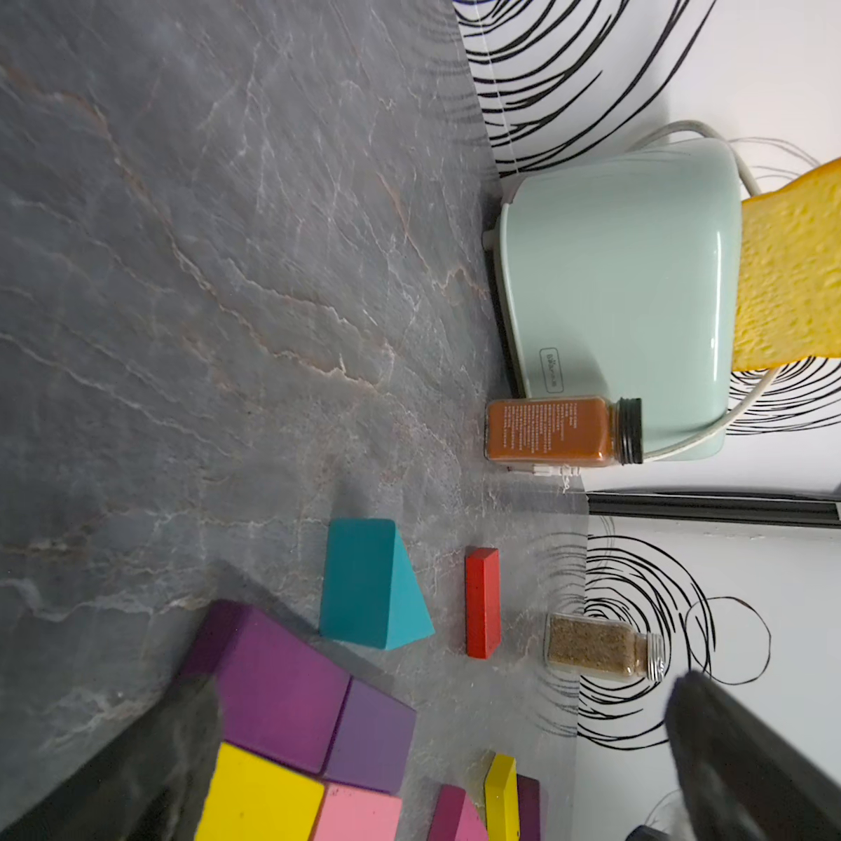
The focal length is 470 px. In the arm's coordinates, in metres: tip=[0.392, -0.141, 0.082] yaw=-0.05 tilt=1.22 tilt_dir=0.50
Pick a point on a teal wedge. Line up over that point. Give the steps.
Teal wedge: pixel (368, 582)
Where the gripper would land: (199, 639)
Error right in the image ≈ 0.059 m
Error up in the image ≈ 0.000 m
Image right, in the arm's axes = (cos(yaw), sin(yaw)) = (cos(-0.05), sin(-0.05)) = (0.999, -0.050)
Image up, in the arm's axes = (-sin(yaw), cos(yaw)) = (0.050, 0.999)
Move = error right × image right + error up × image up = 0.059 × (0.999, -0.050) + 0.000 × (0.050, 0.999) = (0.059, -0.003) m
Target = tip + move = (0.392, -0.141) + (0.059, -0.003) = (0.451, -0.144) m
Length of the move = √(0.059² + (-0.003)²) = 0.059 m
Already lined up (within 0.02 m)? 0.059 ≥ 0.02, so no
